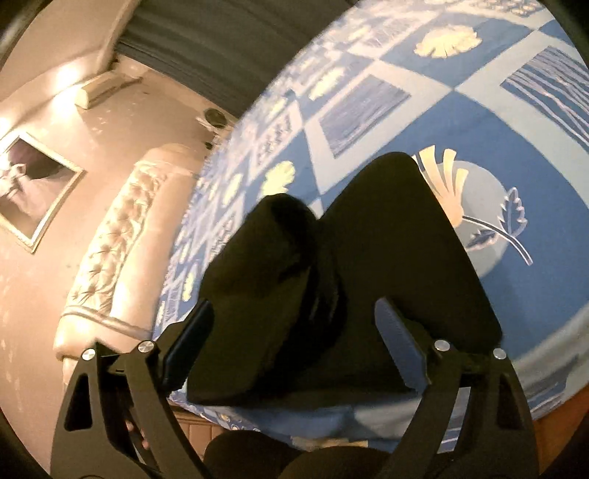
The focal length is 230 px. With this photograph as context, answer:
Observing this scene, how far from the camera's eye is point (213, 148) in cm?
193.4

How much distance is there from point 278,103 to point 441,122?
74.6cm

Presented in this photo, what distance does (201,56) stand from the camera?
1.96 metres

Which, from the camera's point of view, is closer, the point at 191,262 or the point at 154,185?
the point at 191,262

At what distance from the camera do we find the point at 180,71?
2.07 m

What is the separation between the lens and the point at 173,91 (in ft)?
7.65

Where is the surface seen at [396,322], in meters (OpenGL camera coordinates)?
(0.042, -0.035, -0.083)

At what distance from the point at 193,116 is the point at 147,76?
3.767ft

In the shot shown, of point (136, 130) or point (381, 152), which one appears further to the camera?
point (136, 130)

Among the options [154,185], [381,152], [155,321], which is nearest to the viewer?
[381,152]

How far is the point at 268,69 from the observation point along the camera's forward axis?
2.19 meters

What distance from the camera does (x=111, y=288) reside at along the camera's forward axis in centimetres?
89.3

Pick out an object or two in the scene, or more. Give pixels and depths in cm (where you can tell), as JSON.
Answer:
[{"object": "padded cream headboard", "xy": [110, 254], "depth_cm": 99.9}, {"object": "bedspread", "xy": [479, 122]}]

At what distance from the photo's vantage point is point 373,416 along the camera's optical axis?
122 millimetres

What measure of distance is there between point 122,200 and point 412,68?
1.71 metres

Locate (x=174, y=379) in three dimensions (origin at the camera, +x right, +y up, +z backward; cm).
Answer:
(-4.5, -5.2, -6.3)

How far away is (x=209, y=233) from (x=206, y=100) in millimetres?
2750

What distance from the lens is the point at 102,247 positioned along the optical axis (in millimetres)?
993
